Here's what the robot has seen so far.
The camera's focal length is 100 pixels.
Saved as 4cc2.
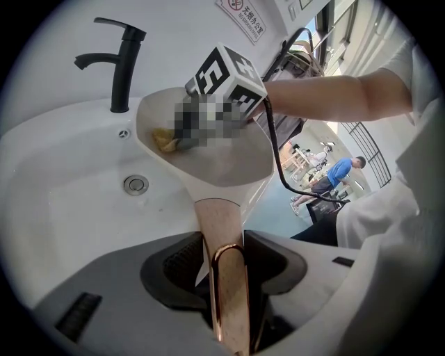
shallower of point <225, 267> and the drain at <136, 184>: point <225, 267>
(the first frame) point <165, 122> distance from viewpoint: 8.7 in
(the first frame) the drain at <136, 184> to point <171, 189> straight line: 3.5 in
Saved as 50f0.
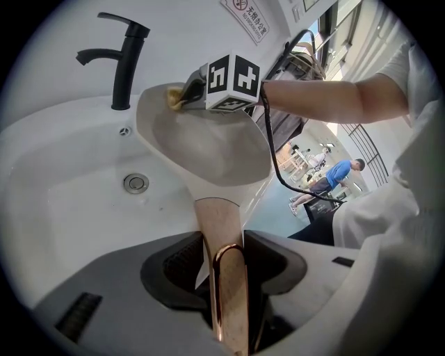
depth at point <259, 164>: 9.7 in
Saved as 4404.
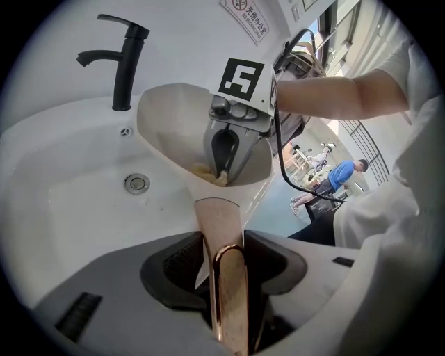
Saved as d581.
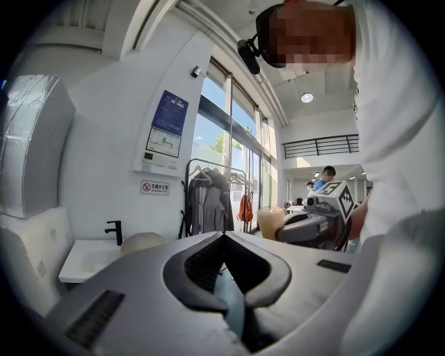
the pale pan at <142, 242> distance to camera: 23.6 in
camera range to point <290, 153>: 155.6 in
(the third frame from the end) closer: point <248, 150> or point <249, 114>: point <248, 150>
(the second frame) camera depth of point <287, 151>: 122.5 in
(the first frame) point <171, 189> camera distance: 9.5 in
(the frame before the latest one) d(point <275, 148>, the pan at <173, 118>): 27.6 in
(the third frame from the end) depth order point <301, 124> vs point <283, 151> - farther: point <283, 151>
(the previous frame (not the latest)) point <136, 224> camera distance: 6.3 in
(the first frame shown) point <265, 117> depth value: 26.0 in
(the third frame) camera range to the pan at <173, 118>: 9.3 in
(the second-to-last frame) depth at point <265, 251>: 2.4 in
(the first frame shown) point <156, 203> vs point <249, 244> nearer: point <249, 244>
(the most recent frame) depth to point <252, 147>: 109.9 in
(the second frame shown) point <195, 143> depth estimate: 10.5 in
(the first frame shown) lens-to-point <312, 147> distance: 133.1 in
